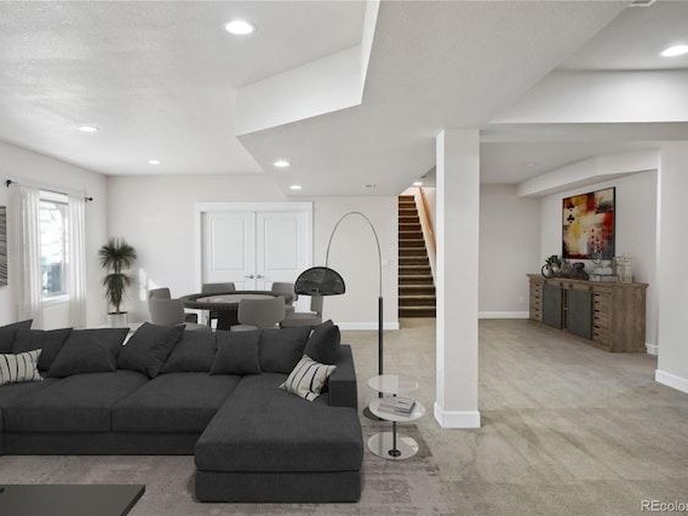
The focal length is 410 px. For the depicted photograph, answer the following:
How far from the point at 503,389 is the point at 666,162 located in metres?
3.00

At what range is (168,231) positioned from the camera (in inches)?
296

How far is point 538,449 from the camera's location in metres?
3.05

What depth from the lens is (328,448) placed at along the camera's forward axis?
2354 mm

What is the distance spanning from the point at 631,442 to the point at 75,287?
282 inches

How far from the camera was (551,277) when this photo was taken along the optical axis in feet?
24.6

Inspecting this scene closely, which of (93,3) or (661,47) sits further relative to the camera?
(661,47)

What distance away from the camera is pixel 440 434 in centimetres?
332

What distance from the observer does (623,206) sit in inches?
251

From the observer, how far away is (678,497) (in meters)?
2.48

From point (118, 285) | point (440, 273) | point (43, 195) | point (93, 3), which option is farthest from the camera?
point (118, 285)

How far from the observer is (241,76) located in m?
3.27

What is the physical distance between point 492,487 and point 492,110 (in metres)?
2.49

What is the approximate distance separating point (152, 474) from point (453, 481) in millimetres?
1915

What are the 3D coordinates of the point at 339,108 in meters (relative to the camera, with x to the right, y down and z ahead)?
(-0.03, -1.04, 2.89)

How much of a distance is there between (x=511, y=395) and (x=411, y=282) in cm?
518

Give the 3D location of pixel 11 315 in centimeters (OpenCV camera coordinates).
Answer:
(-421, 73, 513)

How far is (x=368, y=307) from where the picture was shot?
7.68 meters

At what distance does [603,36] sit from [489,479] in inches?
112

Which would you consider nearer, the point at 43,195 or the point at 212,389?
the point at 212,389

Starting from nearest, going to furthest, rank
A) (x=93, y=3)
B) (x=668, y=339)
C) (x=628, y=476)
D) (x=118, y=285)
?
(x=93, y=3) → (x=628, y=476) → (x=668, y=339) → (x=118, y=285)

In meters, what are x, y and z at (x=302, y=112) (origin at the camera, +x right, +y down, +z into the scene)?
(-0.32, -1.10, 3.11)

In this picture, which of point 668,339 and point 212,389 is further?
point 668,339
